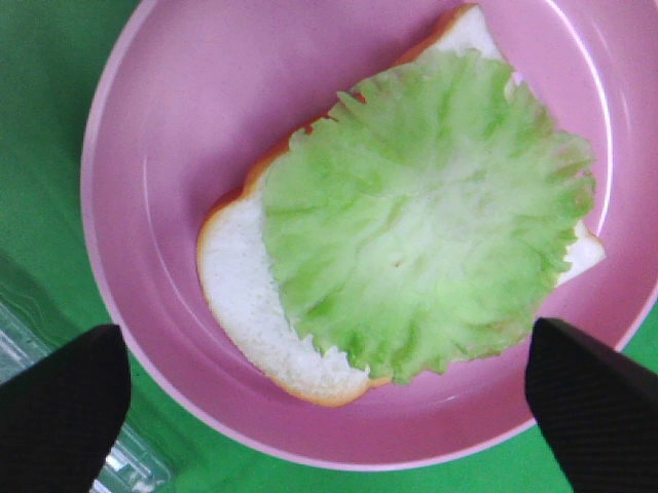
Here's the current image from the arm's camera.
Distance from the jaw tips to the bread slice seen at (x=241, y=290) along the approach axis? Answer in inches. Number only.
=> 2.2
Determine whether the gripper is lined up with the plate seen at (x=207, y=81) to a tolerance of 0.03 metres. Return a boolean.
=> false
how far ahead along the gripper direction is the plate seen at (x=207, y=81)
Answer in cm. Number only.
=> 7.5
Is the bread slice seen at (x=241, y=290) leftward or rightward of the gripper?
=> left
